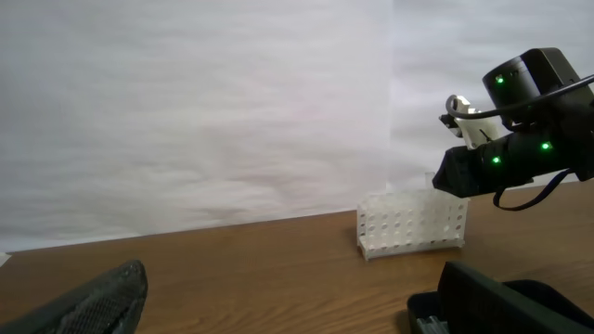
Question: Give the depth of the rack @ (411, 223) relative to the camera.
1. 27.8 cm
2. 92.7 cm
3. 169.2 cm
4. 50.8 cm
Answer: 4. 50.8 cm

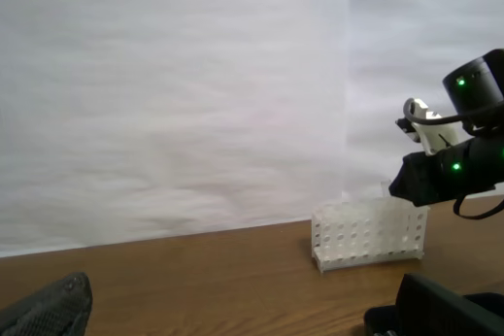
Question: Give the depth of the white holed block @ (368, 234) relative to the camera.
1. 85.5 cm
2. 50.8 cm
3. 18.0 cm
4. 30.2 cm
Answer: 2. 50.8 cm

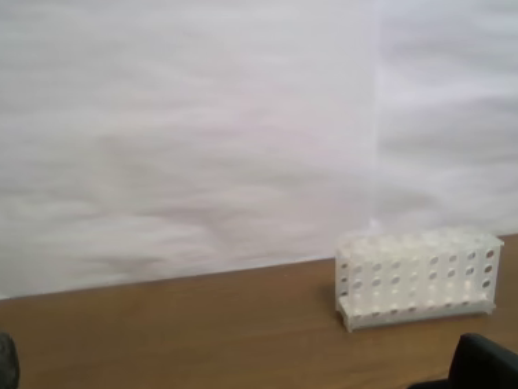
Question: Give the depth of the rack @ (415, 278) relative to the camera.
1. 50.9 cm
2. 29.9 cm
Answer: 1. 50.9 cm

